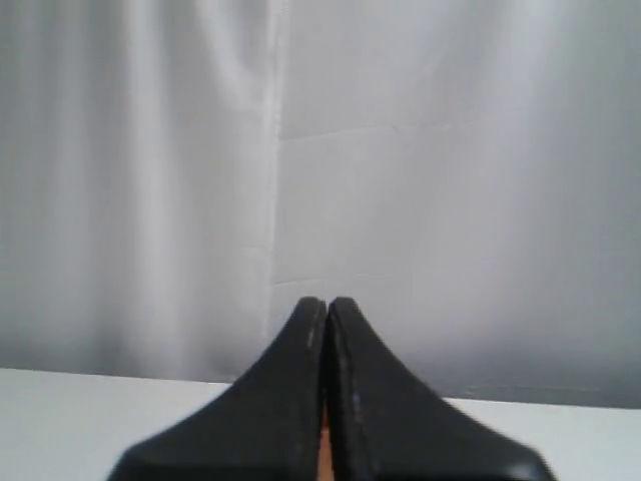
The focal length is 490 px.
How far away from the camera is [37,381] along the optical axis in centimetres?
84.6

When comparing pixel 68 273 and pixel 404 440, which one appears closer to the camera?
pixel 404 440

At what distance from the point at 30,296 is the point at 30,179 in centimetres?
22.8

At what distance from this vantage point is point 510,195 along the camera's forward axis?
29.54 inches

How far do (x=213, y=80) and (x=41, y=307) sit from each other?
1.851 ft

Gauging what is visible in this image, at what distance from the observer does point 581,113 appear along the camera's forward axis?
70.9 cm

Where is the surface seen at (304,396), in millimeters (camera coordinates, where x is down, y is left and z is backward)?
(26, 2, -73)

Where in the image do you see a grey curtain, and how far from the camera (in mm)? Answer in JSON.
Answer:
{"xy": [451, 180], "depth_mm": 772}

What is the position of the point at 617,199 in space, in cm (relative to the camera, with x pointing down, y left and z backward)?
(-3.0, -42.3, -70.7)

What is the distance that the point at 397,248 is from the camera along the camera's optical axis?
0.809 m

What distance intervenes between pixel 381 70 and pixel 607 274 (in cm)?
45.0

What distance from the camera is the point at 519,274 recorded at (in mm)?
761

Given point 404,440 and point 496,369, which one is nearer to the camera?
point 404,440

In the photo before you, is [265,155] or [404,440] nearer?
[404,440]

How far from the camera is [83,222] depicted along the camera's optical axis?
923 mm

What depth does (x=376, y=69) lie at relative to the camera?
0.774 meters

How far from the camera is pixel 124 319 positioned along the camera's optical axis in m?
0.933

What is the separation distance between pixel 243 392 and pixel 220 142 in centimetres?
79.5
